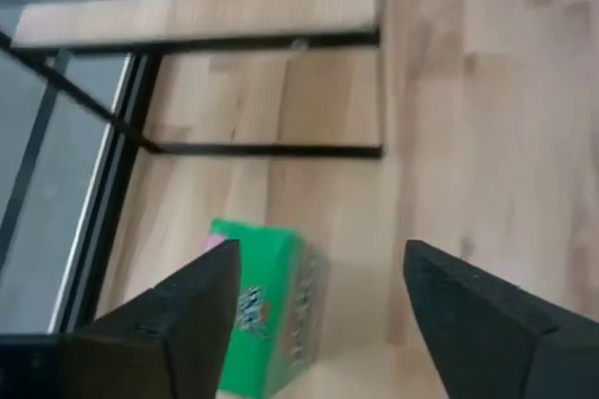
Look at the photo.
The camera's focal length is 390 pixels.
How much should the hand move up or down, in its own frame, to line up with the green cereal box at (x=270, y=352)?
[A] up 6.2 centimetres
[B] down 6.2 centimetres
[B]
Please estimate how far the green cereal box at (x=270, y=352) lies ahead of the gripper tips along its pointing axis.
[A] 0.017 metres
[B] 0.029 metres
[B]
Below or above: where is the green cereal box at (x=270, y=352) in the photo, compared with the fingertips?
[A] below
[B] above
[A]
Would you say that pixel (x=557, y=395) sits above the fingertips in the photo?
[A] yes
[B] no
[B]
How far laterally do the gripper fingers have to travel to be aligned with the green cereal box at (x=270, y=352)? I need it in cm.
Left 1.8 centimetres.
